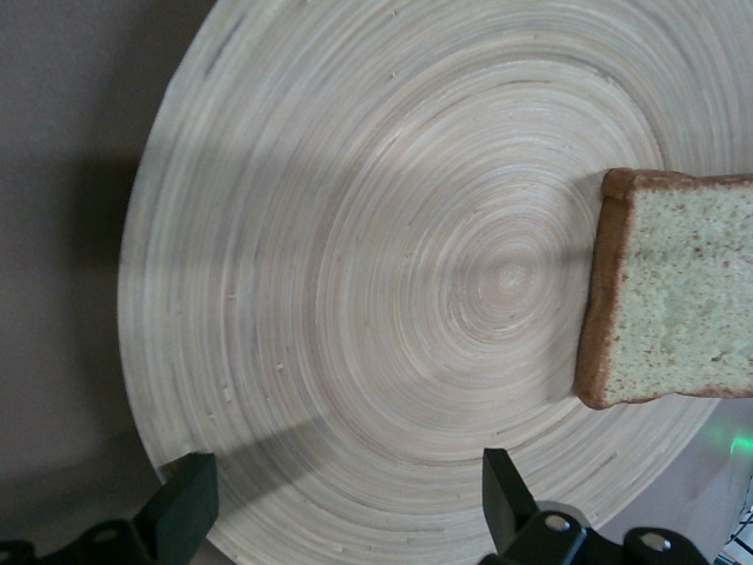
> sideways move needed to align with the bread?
Laterally, the bread lies away from the gripper tips by 16.0 centimeters to the right.
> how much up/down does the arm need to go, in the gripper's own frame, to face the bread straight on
The end-effector-frame vertical offset from the gripper line to the bread comes out to 3.7 centimeters up.
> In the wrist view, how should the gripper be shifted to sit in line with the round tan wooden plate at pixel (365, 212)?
The sideways and vertical offset from the gripper's axis to the round tan wooden plate is 0.5 centimeters to the right and 8.8 centimeters up.
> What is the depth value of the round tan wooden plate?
The camera is separated from the round tan wooden plate by 15.7 centimeters.
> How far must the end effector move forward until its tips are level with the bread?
Along the gripper's pointing direction, the bread lies ahead of the fingertips by 7.6 centimeters.
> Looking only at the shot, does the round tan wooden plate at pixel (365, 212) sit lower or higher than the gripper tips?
In the shot, the round tan wooden plate at pixel (365, 212) appears higher than the gripper tips.
